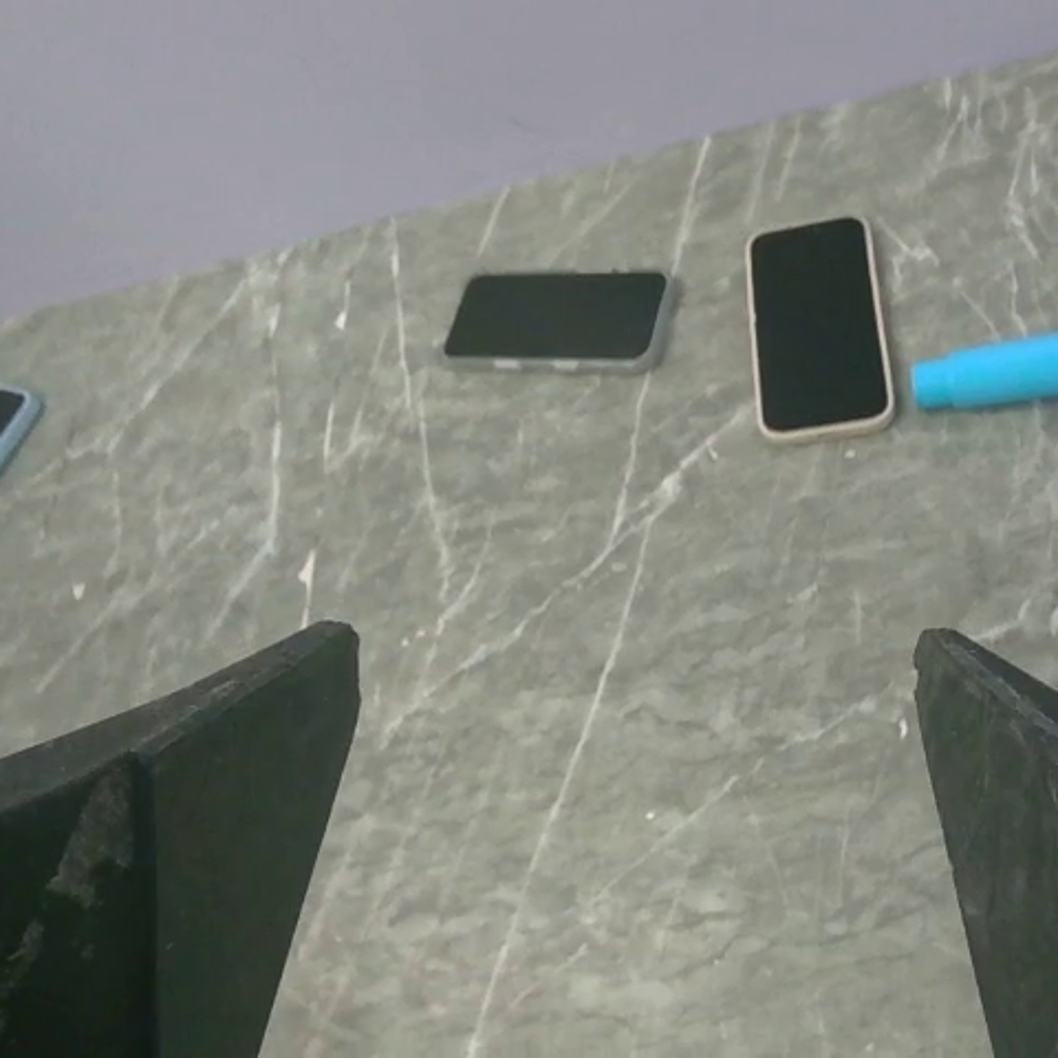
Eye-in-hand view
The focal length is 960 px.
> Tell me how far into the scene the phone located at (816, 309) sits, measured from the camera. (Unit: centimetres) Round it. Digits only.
56
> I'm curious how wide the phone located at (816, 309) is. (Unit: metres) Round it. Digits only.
0.07
